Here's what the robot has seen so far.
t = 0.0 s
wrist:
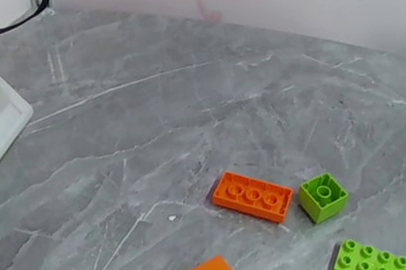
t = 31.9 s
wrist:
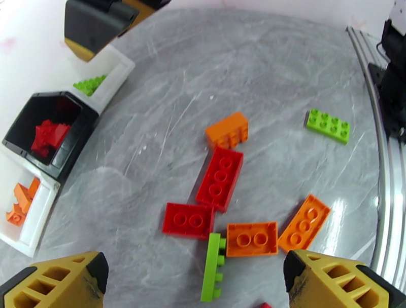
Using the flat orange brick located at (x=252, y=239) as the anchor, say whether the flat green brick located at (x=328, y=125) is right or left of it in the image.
Right.
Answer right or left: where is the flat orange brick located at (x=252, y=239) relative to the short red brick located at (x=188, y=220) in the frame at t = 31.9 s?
Right.
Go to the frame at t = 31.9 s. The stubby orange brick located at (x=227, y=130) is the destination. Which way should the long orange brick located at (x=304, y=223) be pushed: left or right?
Left.
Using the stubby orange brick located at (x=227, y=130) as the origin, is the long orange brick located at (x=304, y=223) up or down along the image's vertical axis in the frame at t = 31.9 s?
Down.
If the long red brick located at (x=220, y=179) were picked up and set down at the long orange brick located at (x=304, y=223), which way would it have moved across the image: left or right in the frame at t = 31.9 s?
Right.
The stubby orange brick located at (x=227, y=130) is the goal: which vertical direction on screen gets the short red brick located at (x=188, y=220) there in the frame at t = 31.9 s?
Up.
